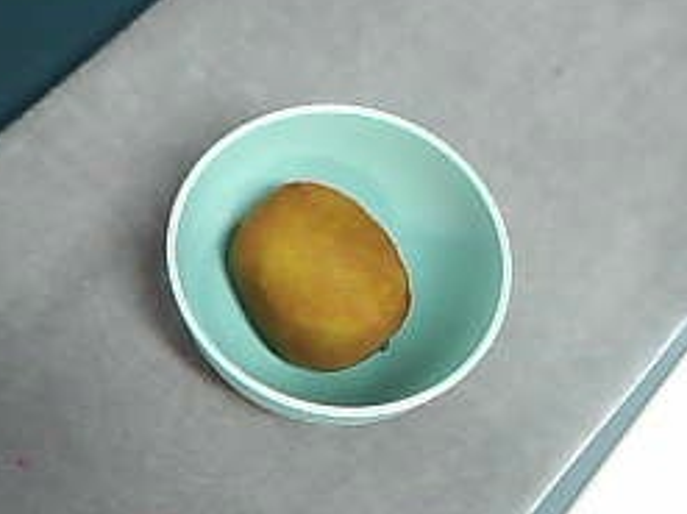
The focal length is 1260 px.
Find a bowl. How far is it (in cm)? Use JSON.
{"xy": [388, 162], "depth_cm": 47.2}
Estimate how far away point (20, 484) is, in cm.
44.1
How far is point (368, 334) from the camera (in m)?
0.44
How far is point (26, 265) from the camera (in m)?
0.48
